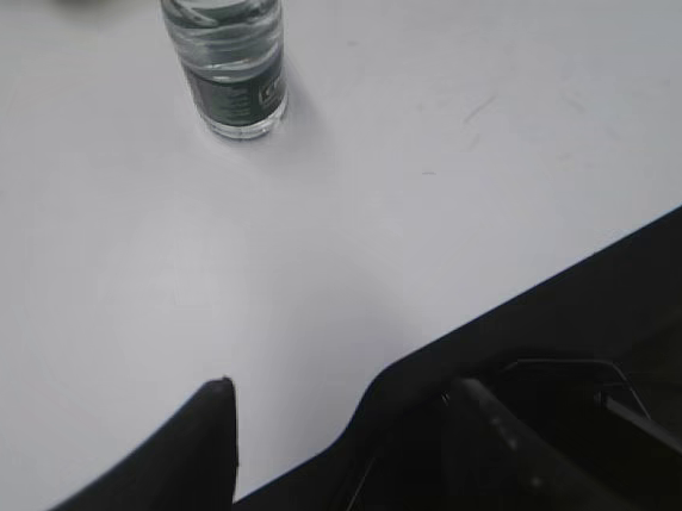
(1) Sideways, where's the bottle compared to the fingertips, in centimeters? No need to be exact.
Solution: Left by 5 cm
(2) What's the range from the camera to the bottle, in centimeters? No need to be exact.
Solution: 28 cm
